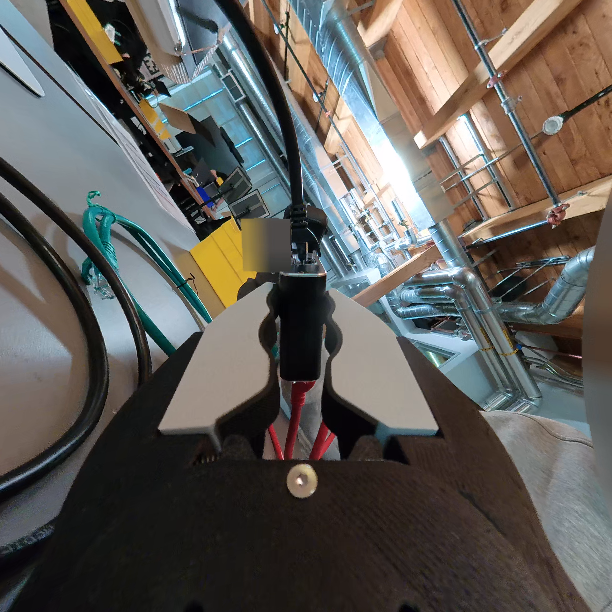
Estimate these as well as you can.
- Estimate the distance that separates the switch at (299, 326) and the ceiling beams at (499, 64).
1. 280.9 cm
2. 133.2 cm
- 1
- Say whether the switch at (299, 326) is located less than 5 cm from the camera that shot this.
1. No
2. Yes
- 1
- By what amount is point (398, 96) deeper than point (593, 532)?
1. 450.0 cm
2. 698.7 cm
3. 289.8 cm
- 3
- How far is the ceiling beams at (499, 64) from me, looking through this camera?
1. 273.5 cm
2. 123.4 cm
3. 183.7 cm
- 3
- How far is point (50, 67) from where the picture was taken?
1. 62.2 cm
2. 11.5 cm
3. 20.2 cm
4. 35.5 cm
- 4
- From the viewpoint of this shot, is point (386, 346) under 20 cm away?
1. Yes
2. No
- 1
- At what distance from the camera does point (168, 254) appear?
1. 16.0 cm
2. 7.6 cm
3. 34.0 cm
4. 3.6 cm
- 3
- What's the camera's distance to point (138, 37)?
1. 86.5 cm
2. 129.0 cm
3. 58.0 cm
4. 192.4 cm
- 4
